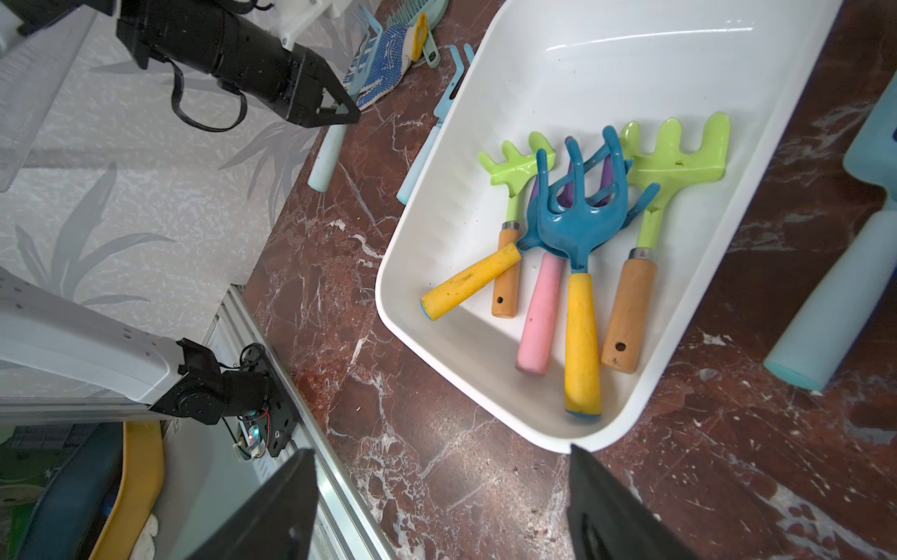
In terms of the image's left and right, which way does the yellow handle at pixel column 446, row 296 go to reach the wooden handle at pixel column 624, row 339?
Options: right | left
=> right
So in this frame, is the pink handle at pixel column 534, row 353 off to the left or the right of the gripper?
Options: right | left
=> right
